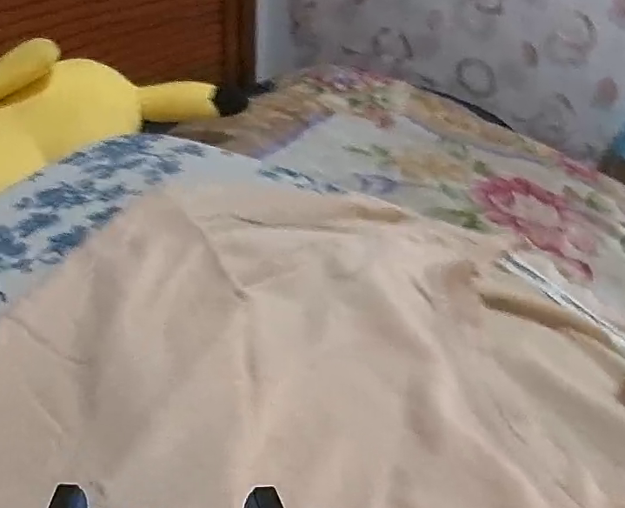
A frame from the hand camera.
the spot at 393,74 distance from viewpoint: 1978 mm
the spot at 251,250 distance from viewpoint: 232 mm
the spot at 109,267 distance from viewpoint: 211 mm
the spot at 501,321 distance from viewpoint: 221 mm
